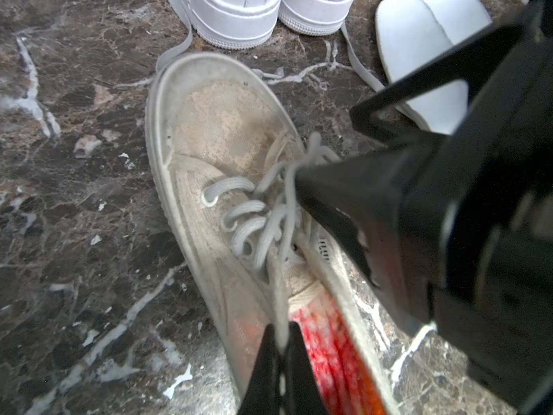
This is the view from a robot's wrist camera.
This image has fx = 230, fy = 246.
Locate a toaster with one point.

no toaster visible

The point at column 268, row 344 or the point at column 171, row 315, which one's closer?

the point at column 268, row 344

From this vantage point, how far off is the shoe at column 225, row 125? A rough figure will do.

13 cm

